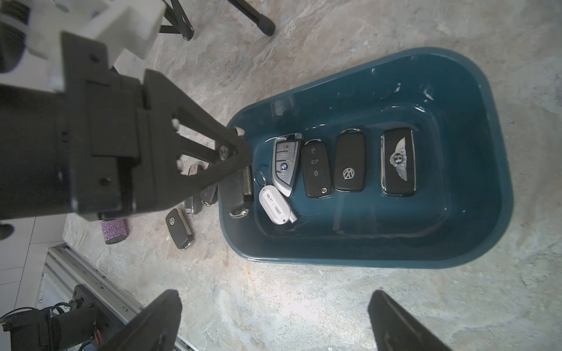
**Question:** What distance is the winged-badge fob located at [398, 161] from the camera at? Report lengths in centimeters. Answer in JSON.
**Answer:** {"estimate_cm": 19.8}

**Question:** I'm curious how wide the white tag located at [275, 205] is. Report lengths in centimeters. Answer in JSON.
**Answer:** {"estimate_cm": 3.1}

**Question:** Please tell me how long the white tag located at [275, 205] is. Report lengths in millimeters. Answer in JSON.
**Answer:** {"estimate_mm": 54}

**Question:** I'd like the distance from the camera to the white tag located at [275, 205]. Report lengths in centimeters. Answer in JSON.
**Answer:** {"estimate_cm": 26.1}

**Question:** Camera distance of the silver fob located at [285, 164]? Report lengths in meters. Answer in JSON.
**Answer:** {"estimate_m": 0.259}

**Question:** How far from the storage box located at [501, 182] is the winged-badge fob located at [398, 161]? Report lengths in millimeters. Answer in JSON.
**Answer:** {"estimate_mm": 75}

